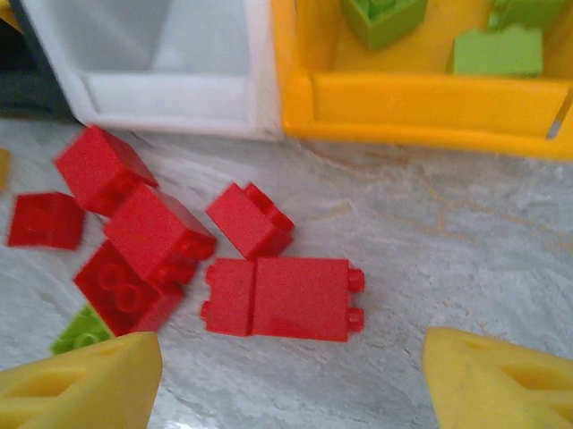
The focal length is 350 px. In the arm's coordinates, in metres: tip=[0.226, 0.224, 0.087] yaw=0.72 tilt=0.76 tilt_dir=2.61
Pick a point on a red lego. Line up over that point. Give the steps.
Red lego: at (100, 167)
Where the gripper would land: (323, 336)
Gap right in the image ≈ -0.113 m
Gap up in the image ≈ 0.083 m
Image right, in the arm's axes = (cos(yaw), sin(yaw)) = (cos(0.72), sin(0.72)) = (0.752, 0.659)
Image up, in the arm's axes = (-sin(yaw), cos(yaw)) = (-0.659, 0.752)
Move = gap right * image right + gap up * image up = -0.113 * (0.752, 0.659) + 0.083 * (-0.659, 0.752) = (-0.140, -0.012) m
New position = tip + move = (0.226, 0.224) + (-0.140, -0.012) = (0.086, 0.212) m
Distance to move = sqrt((-0.140)^2 + (-0.012)^2) = 0.141 m
Lined up already (within 0.02 m)? 0.141 >= 0.02, so no
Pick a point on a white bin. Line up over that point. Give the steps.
White bin: at (180, 66)
Where the gripper would land: (323, 336)
Gap right in the image ≈ -0.089 m
Gap up in the image ≈ 0.161 m
Image right, in the arm's axes = (cos(yaw), sin(yaw)) = (cos(0.72), sin(0.72)) = (0.752, 0.659)
Image up, in the arm's axes = (-sin(yaw), cos(yaw)) = (-0.659, 0.752)
Move = gap right * image right + gap up * image up = -0.089 * (0.752, 0.659) + 0.161 * (-0.659, 0.752) = (-0.173, 0.062) m
New position = tip + move = (0.226, 0.224) + (-0.173, 0.062) = (0.053, 0.286) m
Distance to move = sqrt((-0.173)^2 + 0.062^2) = 0.184 m
Lined up already (within 0.02 m)? 0.184 >= 0.02, so no
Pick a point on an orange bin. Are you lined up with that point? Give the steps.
Orange bin: at (395, 94)
Where the gripper would land: (323, 336)
Gap right in the image ≈ 0.035 m
Gap up in the image ≈ 0.089 m
Image right, in the arm's axes = (cos(yaw), sin(yaw)) = (cos(0.72), sin(0.72)) = (0.752, 0.659)
Image up, in the arm's axes = (-sin(yaw), cos(yaw)) = (-0.659, 0.752)
Move = gap right * image right + gap up * image up = 0.035 * (0.752, 0.659) + 0.089 * (-0.659, 0.752) = (-0.032, 0.090) m
New position = tip + move = (0.226, 0.224) + (-0.032, 0.090) = (0.194, 0.314) m
Distance to move = sqrt((-0.032)^2 + 0.090^2) = 0.096 m
Lined up (within 0.02 m)? 0.096 >= 0.02, so no
